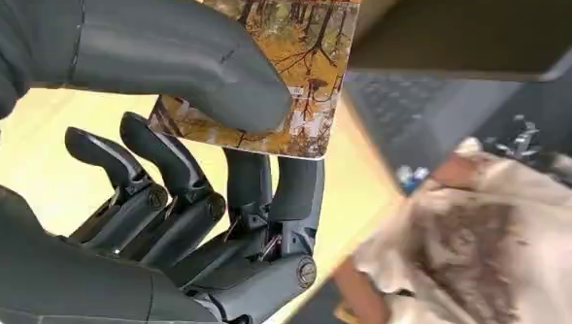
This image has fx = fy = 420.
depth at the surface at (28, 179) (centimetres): 32.4
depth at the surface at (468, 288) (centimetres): 71.9
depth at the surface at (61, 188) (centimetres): 34.1
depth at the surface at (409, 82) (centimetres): 46.1
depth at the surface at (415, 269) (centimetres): 79.1
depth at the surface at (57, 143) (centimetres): 32.5
